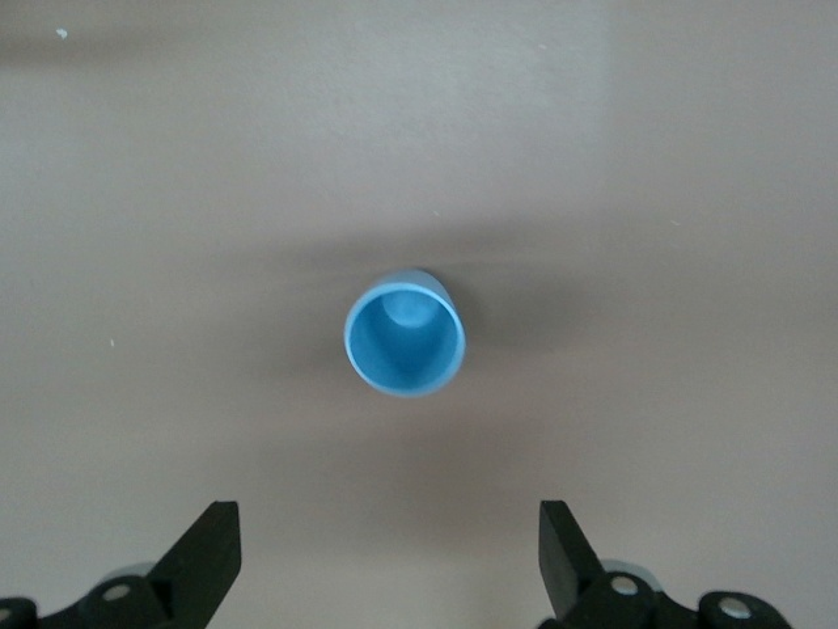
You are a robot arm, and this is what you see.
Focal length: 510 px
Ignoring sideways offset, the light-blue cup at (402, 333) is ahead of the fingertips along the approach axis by 0.28 m.
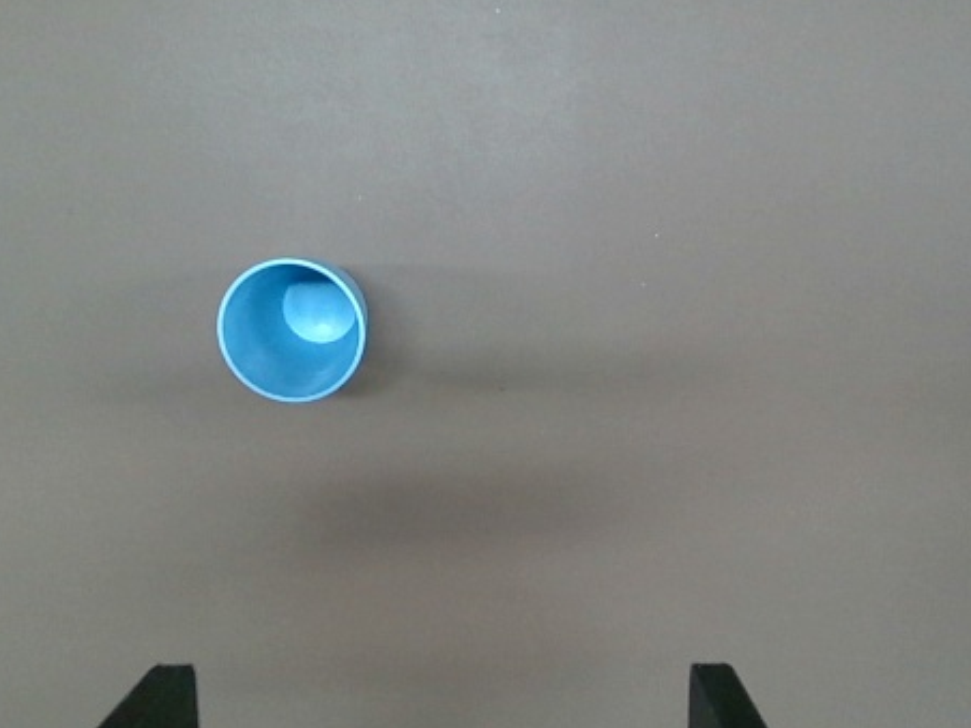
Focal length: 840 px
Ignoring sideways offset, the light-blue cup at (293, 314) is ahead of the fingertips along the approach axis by 0.39 m.
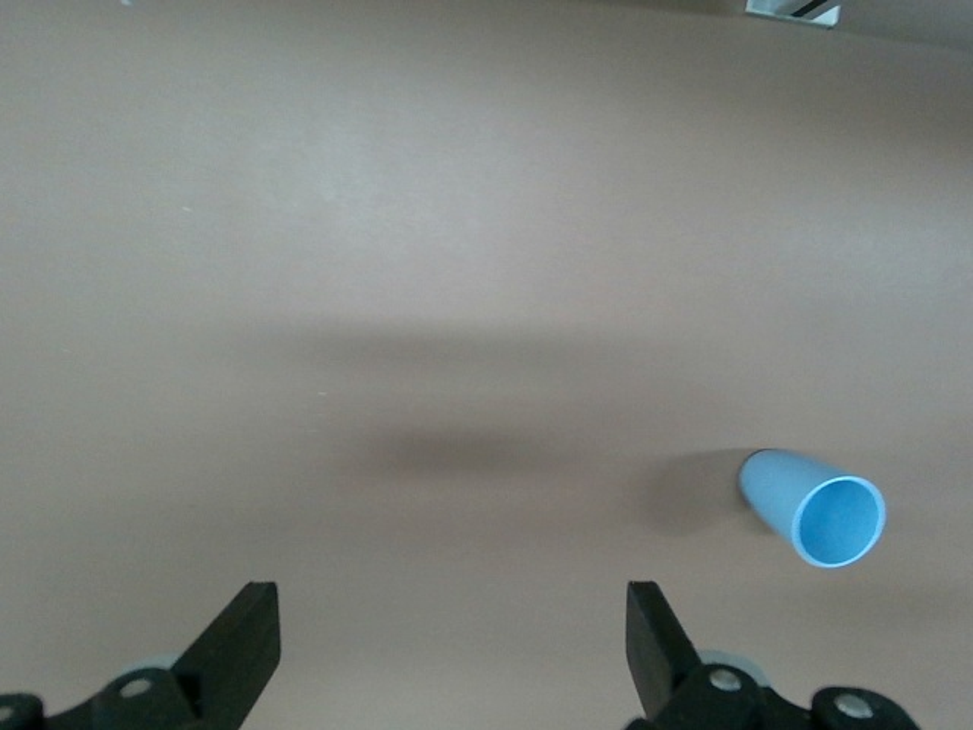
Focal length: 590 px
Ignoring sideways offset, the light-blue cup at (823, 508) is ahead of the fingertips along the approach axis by 0.33 m.
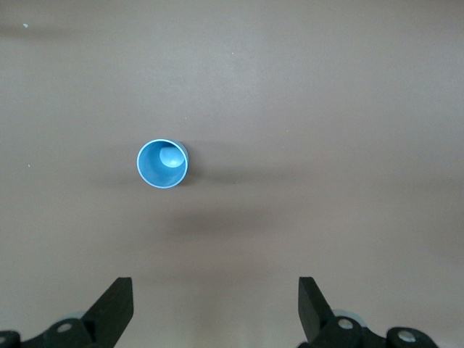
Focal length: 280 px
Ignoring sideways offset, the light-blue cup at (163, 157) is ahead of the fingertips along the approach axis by 0.38 m.
